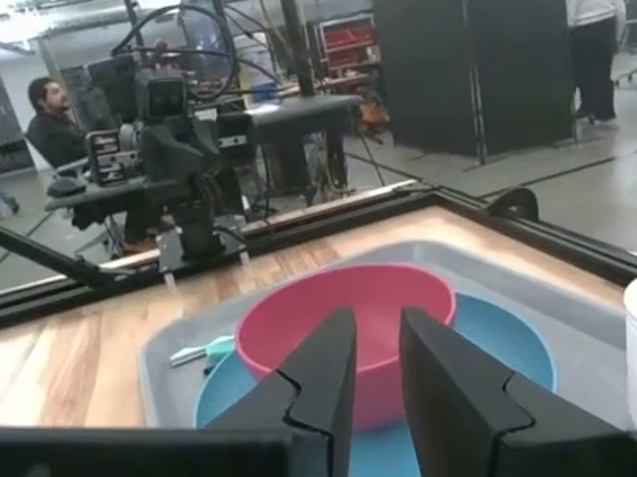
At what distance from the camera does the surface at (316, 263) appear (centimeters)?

The camera is 66.3 cm from the surface at (316, 263).

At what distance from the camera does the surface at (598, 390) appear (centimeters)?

The camera is 34.2 cm from the surface at (598, 390).

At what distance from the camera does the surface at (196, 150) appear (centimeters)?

The camera is 52.1 cm from the surface at (196, 150).

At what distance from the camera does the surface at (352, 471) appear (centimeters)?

The camera is 30.9 cm from the surface at (352, 471).

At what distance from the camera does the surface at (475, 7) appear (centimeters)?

The camera is 351.8 cm from the surface at (475, 7).

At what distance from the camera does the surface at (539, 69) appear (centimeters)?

The camera is 376.4 cm from the surface at (539, 69).

